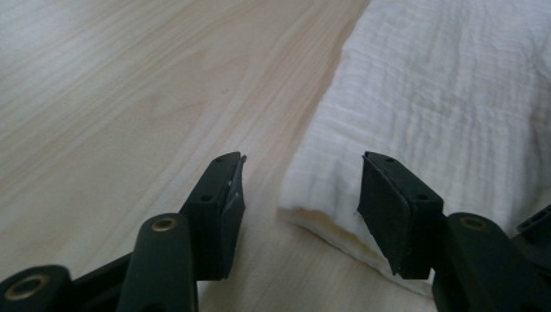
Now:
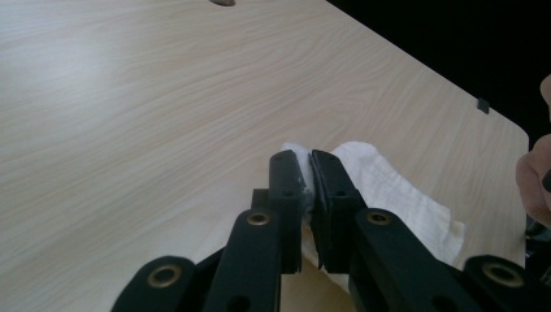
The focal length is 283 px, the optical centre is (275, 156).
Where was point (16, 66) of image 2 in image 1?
out of view
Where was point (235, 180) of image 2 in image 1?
[105, 147]
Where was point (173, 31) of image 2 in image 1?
out of view
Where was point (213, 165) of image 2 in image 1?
[60, 129]
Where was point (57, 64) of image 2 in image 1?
out of view
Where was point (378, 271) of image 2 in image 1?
on the gripper
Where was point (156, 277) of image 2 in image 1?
on the gripper
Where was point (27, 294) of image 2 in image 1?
out of view
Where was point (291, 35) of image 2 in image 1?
out of view
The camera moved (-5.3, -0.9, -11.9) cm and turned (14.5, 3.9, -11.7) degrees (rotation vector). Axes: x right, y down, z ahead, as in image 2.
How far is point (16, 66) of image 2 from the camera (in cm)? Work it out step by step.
In image 1: out of view, so can't triangulate
Estimated depth ≈ 24.0 cm
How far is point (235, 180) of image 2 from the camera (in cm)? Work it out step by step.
In image 1: (105, 147)
Lens distortion: small
With the camera's turn undone = (105, 147) rotated by (-14.5, -3.9, 11.7) degrees = (74, 182)
Disparity in x = 74 - 235 = -161 px
Pixels from centre = 74 - 275 = -201 px
Depth = (focal length * move right - pixels from centre * move ahead) / disparity = (283 * (-5.3) - (-201) * (-11.9)) / (-161) = (-1499.9 - 2391.9) / (-161) = -3891.8 / (-161) = 24.2 cm
